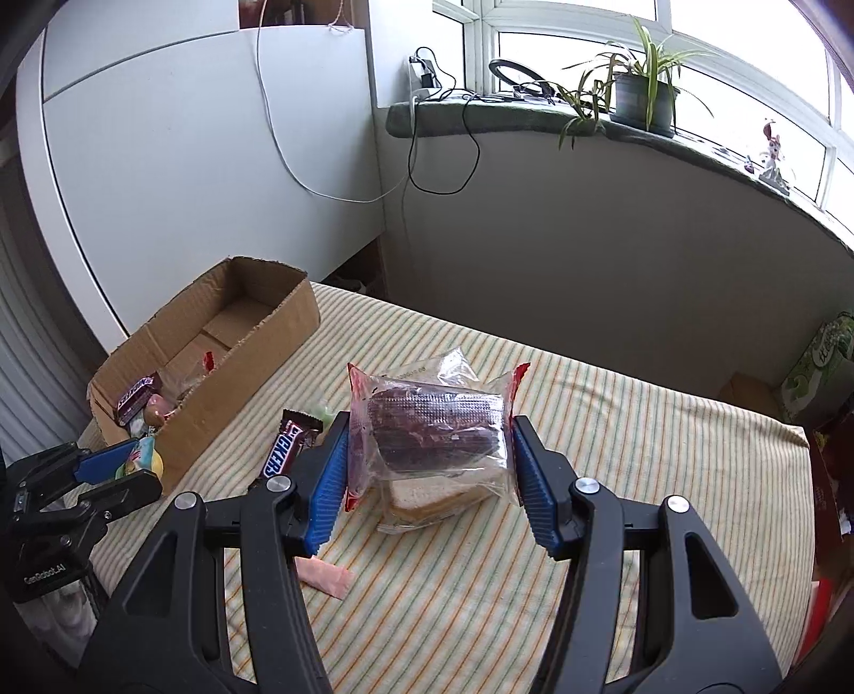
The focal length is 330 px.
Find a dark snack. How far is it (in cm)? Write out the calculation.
Pixel: (425, 427)
Opposite edges: (372, 427), (503, 427)
Apparent span = 503 - 372 = 131 px
Real span ≈ 4.2 cm
Depth = focal length × real span / apparent span = 330 × 4.2 / 131 = 10.6 cm
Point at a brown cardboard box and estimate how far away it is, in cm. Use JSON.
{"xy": [250, 312], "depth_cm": 36.4}
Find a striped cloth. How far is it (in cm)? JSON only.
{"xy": [452, 606], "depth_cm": 15.0}
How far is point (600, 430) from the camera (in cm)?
23.2
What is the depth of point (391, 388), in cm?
11.0
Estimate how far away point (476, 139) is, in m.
0.538
